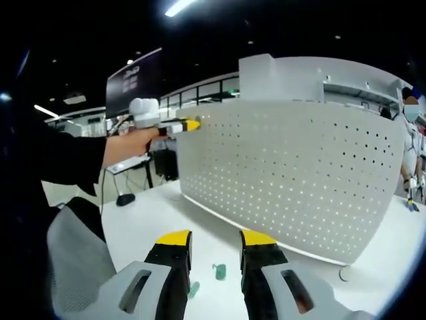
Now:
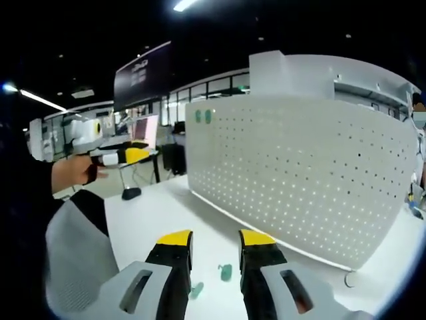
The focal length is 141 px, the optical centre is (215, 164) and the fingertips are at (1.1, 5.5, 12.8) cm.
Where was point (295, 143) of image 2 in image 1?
[284, 145]
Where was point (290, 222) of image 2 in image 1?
[280, 221]
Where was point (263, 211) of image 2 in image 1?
[254, 211]
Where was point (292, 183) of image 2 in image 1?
[279, 183]
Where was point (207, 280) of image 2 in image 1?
[203, 280]
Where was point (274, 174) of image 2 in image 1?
[262, 176]
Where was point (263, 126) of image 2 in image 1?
[253, 130]
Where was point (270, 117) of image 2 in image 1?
[259, 121]
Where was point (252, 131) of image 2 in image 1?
[241, 135]
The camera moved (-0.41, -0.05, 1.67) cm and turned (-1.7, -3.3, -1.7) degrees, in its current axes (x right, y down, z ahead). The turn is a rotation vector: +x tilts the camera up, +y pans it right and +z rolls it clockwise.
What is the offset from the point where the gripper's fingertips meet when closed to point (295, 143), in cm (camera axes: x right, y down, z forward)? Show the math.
Match in image 1: (284, 145)
Lens distortion: too large to triangulate
Depth by eye ≈ 25.4 cm
Right of the camera ≈ 16.5 cm
Down from the camera ≈ -4.3 cm
From the fingertips = (right, down, depth) − fingertips = (16.5, -4.3, 25.4) − (1.1, 5.5, 12.8) = (15.4, -9.8, 12.6) cm
Between the fingers? no
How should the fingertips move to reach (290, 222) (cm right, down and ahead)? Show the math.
Match in image 1: (280, 221)
Lens distortion: too large to triangulate
Depth by eye ≈ 29.2 cm
Right of the camera ≈ 18.6 cm
Down from the camera ≈ 14.2 cm
From the fingertips = (right, down, depth) − fingertips = (18.6, 14.2, 29.2) − (1.1, 5.5, 12.8) = (17.5, 8.7, 16.4) cm
Between the fingers? no
